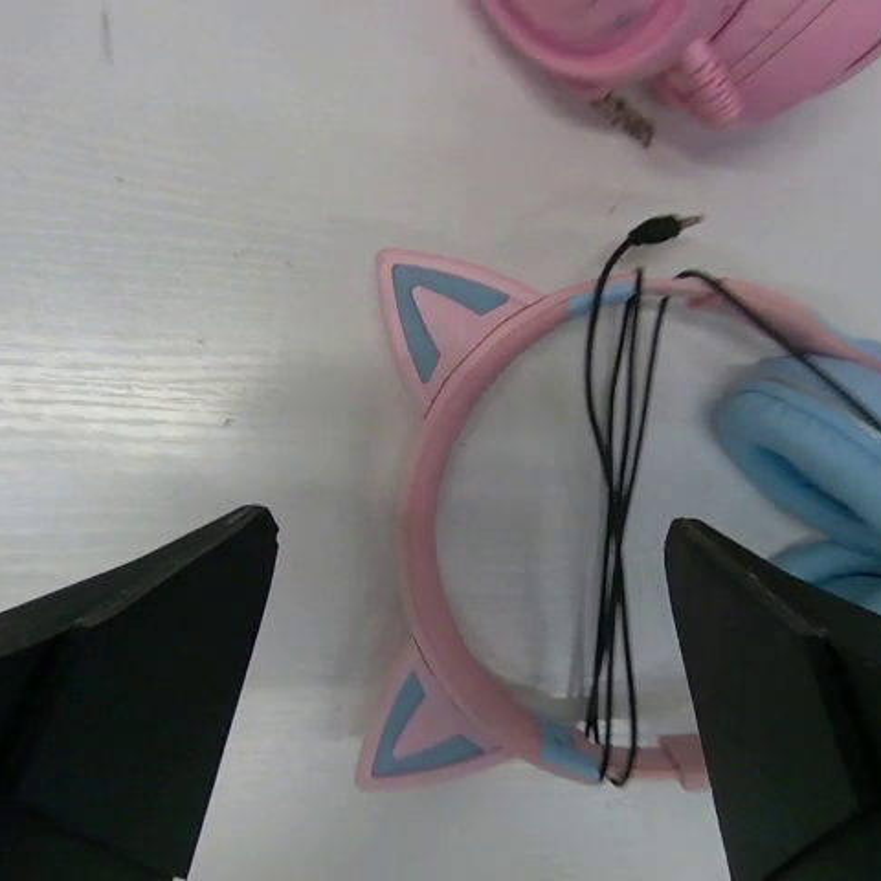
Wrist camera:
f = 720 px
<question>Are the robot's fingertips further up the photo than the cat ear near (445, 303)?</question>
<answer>No</answer>
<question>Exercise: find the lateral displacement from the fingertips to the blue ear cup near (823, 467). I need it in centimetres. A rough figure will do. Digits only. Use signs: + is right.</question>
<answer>11</answer>
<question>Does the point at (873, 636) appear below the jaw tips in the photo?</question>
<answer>Yes</answer>
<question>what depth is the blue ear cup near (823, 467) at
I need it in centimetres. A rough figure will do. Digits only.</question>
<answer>23</answer>
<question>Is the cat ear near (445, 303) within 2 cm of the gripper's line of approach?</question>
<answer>No</answer>
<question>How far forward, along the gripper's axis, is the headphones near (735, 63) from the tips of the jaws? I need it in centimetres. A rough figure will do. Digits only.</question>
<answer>14</answer>
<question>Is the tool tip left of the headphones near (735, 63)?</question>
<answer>Yes</answer>
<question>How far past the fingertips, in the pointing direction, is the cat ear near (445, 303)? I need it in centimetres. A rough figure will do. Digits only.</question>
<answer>11</answer>
